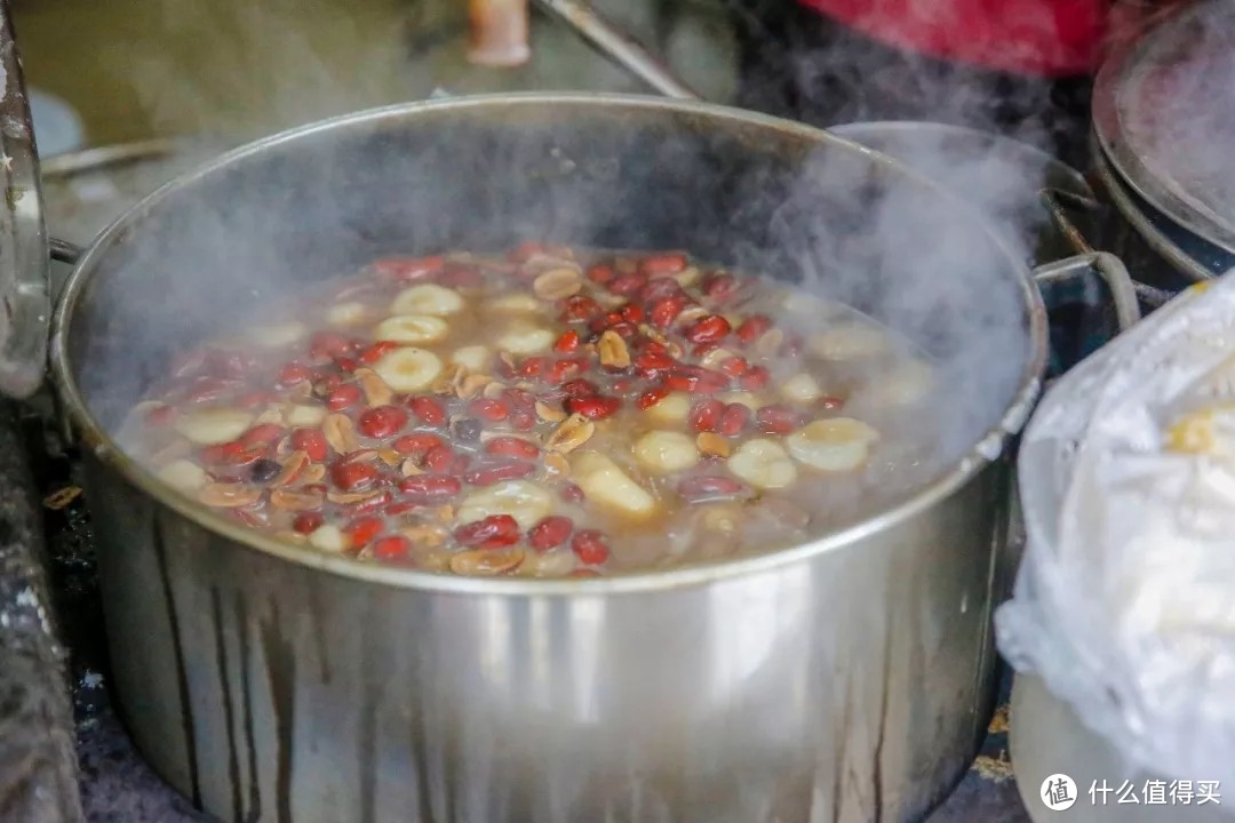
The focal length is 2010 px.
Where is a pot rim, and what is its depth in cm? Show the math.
Position in the image: (524, 589)
Edge pixels: (57, 359), (1028, 404)
Size in the image = sqrt((1028 - 57)**2 + (404 - 359)**2) = 972 px
Real size ~ 36.0 cm
Distance = focal length * real size / size in the image = 2010 * 36.0 / 972 = 74.4 cm
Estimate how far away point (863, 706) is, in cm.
76.7
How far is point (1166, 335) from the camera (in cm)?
78.9
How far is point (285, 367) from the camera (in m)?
1.01
